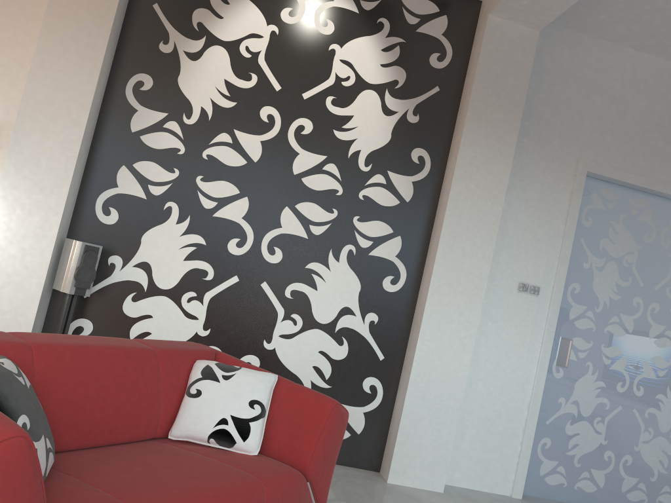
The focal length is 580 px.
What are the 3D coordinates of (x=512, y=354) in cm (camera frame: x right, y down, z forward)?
(130, 76, 425)

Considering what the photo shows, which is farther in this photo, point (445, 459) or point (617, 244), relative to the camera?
point (617, 244)

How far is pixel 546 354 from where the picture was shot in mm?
4276

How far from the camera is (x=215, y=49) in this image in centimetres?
397

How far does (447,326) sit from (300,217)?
4.13 feet

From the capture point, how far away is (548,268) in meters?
4.32

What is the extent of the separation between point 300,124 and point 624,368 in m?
3.10

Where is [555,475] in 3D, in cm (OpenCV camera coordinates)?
(166, 169, 438)

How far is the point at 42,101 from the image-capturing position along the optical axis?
359 cm

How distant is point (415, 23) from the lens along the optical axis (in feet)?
13.8

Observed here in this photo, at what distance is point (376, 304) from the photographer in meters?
4.10

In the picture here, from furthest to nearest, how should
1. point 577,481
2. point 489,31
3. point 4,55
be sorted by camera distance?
point 577,481 → point 489,31 → point 4,55

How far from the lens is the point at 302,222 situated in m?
4.03

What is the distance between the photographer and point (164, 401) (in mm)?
2554

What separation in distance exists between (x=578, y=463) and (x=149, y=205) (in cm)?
367

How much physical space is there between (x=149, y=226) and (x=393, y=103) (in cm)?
191

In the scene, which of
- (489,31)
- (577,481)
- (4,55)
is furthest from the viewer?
(577,481)

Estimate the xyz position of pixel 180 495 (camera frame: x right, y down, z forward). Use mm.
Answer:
(-505, 796, 1895)

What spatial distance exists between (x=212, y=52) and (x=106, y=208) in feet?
4.20

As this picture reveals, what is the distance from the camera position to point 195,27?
3957 millimetres

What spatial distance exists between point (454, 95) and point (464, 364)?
1.93 m

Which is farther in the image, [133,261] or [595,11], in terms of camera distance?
[595,11]

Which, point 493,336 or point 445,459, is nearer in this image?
point 445,459
